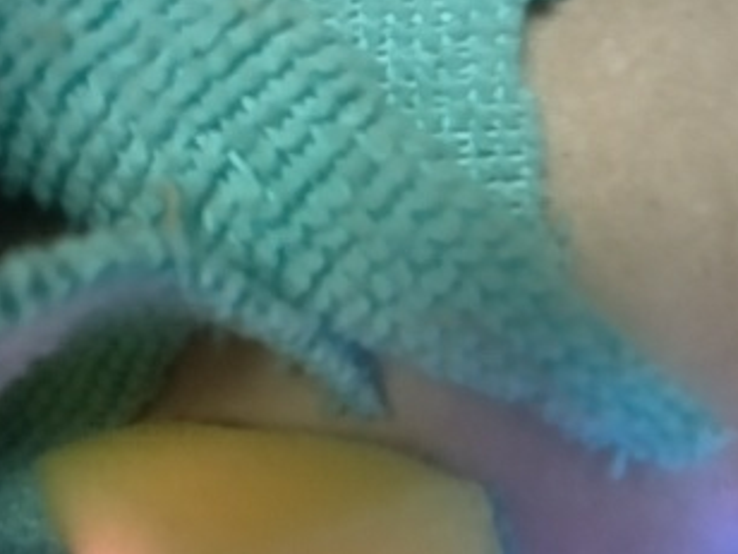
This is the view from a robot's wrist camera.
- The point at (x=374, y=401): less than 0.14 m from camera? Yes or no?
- yes
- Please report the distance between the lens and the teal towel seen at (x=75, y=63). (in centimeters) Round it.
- approximately 5 cm
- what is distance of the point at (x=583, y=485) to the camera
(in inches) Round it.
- approximately 2 in
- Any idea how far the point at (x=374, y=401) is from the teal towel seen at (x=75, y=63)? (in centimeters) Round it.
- approximately 3 cm
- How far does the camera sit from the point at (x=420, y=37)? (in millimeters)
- approximately 55 mm
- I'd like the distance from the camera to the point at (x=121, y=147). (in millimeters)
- approximately 55 mm
